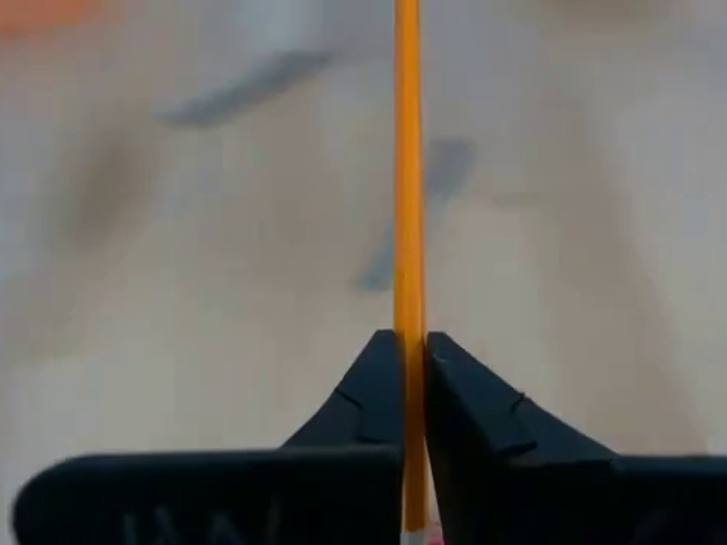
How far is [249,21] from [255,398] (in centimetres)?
23.5

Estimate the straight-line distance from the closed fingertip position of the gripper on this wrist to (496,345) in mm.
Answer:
96

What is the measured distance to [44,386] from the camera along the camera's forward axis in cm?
21.7

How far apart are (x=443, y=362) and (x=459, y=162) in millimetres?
168

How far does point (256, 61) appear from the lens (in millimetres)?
289

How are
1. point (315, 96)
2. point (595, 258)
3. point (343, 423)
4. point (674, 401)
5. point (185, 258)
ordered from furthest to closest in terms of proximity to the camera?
point (315, 96) > point (185, 258) > point (595, 258) > point (674, 401) > point (343, 423)

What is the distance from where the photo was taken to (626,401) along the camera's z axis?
0.179 m

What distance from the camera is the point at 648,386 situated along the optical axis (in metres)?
0.180

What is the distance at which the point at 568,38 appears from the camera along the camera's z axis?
0.262 metres

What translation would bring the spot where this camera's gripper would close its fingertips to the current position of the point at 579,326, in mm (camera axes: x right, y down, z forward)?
(74, 1, 85)

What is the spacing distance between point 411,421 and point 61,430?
183 mm

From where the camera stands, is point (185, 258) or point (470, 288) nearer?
point (470, 288)

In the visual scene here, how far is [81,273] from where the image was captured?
241 millimetres

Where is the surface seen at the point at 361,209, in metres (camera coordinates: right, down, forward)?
(-0.001, -0.030, 0.233)

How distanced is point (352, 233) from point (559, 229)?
3.64 inches

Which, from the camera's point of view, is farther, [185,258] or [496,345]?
[185,258]

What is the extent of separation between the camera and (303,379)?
0.201 meters

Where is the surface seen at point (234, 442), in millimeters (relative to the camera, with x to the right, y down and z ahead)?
(-51, 67, 194)

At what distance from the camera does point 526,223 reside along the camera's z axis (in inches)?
8.54

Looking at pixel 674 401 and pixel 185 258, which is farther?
pixel 185 258

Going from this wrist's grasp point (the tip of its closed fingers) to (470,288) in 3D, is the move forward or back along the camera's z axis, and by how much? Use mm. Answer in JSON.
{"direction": "forward", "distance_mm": 98}

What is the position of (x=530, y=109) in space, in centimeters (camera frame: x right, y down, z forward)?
(8.4, -8.2, 24.4)

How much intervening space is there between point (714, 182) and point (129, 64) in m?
0.326

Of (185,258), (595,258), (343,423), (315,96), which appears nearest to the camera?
(343,423)

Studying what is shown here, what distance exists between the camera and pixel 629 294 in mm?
196

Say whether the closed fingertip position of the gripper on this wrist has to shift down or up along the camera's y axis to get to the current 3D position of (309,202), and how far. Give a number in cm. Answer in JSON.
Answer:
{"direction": "up", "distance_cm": 5.4}

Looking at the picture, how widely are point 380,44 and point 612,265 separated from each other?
177mm
